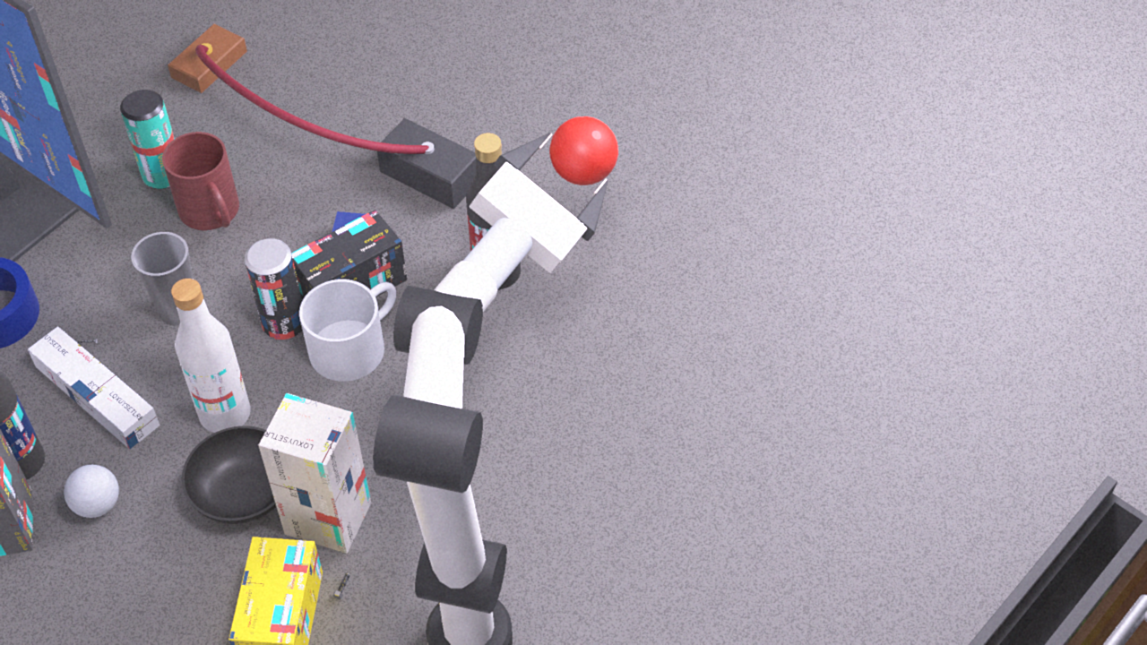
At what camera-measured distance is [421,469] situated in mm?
1339

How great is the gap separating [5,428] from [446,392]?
626mm

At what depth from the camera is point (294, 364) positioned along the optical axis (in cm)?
195.9

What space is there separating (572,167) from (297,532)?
19.67 inches

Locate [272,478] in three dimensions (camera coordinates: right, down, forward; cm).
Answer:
(-31.3, 16.3, 172.3)

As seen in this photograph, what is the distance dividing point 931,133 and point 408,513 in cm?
86.9

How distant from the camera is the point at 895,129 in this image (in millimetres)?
2180

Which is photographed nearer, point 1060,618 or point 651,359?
point 1060,618

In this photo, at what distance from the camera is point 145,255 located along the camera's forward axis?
6.384 ft

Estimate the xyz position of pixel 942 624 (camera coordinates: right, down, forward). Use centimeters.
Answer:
(39.1, 32.0, 175.3)

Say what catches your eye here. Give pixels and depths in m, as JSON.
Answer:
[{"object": "can", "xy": [274, 288], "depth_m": 1.895}]

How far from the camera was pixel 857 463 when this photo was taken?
6.143 ft

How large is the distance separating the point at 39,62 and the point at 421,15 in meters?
0.72

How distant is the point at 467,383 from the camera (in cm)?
194.1

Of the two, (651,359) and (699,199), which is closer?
(651,359)

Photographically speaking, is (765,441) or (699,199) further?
(699,199)

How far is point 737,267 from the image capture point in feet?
6.70

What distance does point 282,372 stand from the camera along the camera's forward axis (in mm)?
1952
